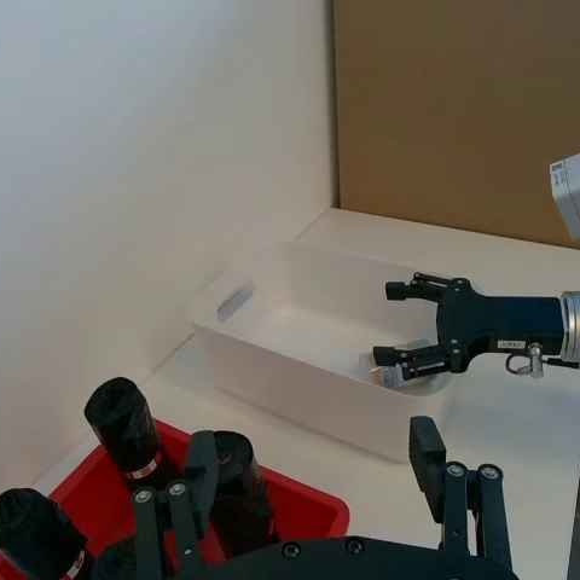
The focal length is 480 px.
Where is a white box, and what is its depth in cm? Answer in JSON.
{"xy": [286, 320], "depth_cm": 68.4}
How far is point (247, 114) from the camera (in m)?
0.689
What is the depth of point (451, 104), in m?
0.777
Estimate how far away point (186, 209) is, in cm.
62.2
